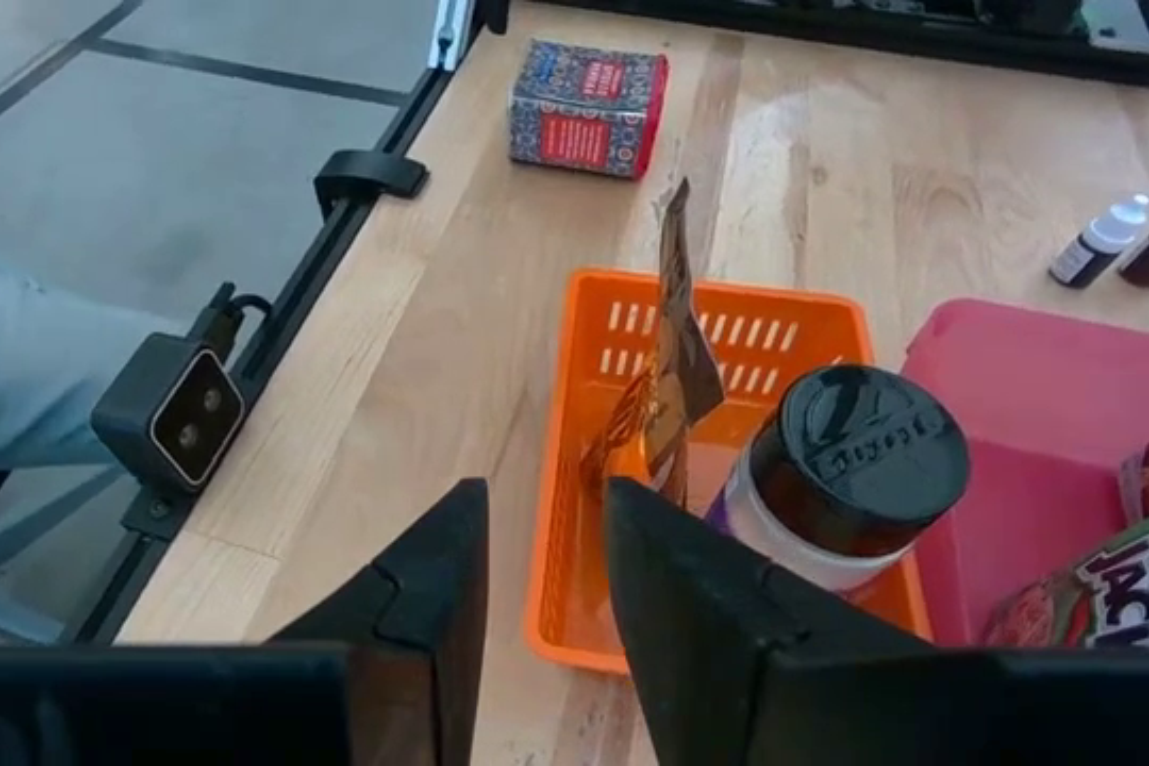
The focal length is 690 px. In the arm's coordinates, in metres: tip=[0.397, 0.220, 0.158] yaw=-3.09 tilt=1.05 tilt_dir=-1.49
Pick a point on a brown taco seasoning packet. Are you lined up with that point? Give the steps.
Brown taco seasoning packet: pixel (673, 394)
Where the gripper would land if lowered vertically: (528, 735)
Offset right in the image ≈ 0.038 m
Offset up in the image ≈ 0.059 m
Image right, in the arm's axes = (cos(yaw), sin(yaw)) = (cos(-3.09), sin(-3.09)) = (-0.999, -0.052)
Image up, in the arm's axes = (-sin(yaw), cos(yaw)) = (0.052, -0.999)
Move = offset right * image right + offset up * image up = 0.038 * (-0.999, -0.052) + 0.059 * (0.052, -0.999) = (-0.035, -0.061) m
New position = tip + move = (0.397, 0.220) + (-0.035, -0.061) = (0.362, 0.159) m
Distance to move = sqrt((-0.035)^2 + (-0.061)^2) = 0.070 m
Lined up (within 0.02 m)? 0.070 >= 0.02, so no
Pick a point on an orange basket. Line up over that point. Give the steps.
Orange basket: pixel (781, 330)
Where the gripper would land if lowered vertically: (528, 735)
Offset right in the image ≈ 0.104 m
Offset up in the image ≈ 0.135 m
Image right, in the arm's axes = (cos(yaw), sin(yaw)) = (cos(-3.09), sin(-3.09)) = (-0.999, -0.052)
Image up, in the arm's axes = (-sin(yaw), cos(yaw)) = (0.052, -0.999)
Move = offset right * image right + offset up * image up = 0.104 * (-0.999, -0.052) + 0.135 * (0.052, -0.999) = (-0.097, -0.140) m
New position = tip + move = (0.397, 0.220) + (-0.097, -0.140) = (0.300, 0.080) m
Distance to move = sqrt((-0.097)^2 + (-0.140)^2) = 0.170 m
Lined up to begin with (within 0.02 m)? 0.170 >= 0.02, so no
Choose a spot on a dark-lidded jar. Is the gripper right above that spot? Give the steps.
Dark-lidded jar: pixel (847, 477)
Where the gripper would land if lowered vertically: (528, 735)
Offset right in the image ≈ 0.069 m
Offset up in the image ≈ 0.025 m
Image right, in the arm's axes = (cos(yaw), sin(yaw)) = (cos(-3.09), sin(-3.09)) = (-0.999, -0.052)
Image up, in the arm's axes = (-sin(yaw), cos(yaw)) = (0.052, -0.999)
Move = offset right * image right + offset up * image up = 0.069 * (-0.999, -0.052) + 0.025 * (0.052, -0.999) = (-0.068, -0.029) m
New position = tip + move = (0.397, 0.220) + (-0.068, -0.029) = (0.329, 0.191) m
Distance to move = sqrt((-0.068)^2 + (-0.029)^2) = 0.074 m
Lined up (within 0.02 m)? 0.074 >= 0.02, so no
